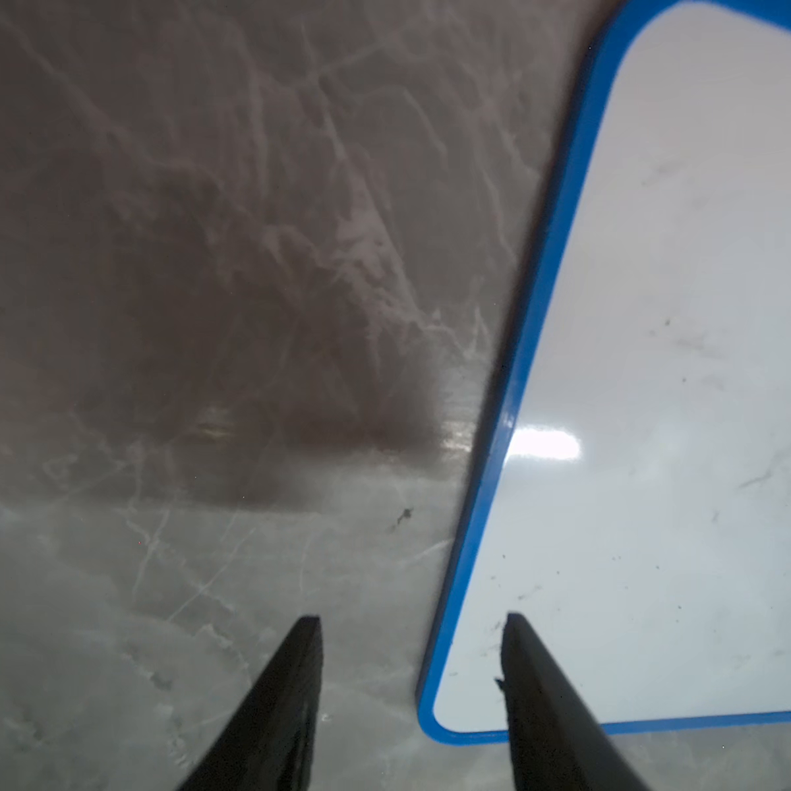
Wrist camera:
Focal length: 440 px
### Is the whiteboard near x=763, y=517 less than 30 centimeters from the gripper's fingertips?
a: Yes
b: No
a: Yes

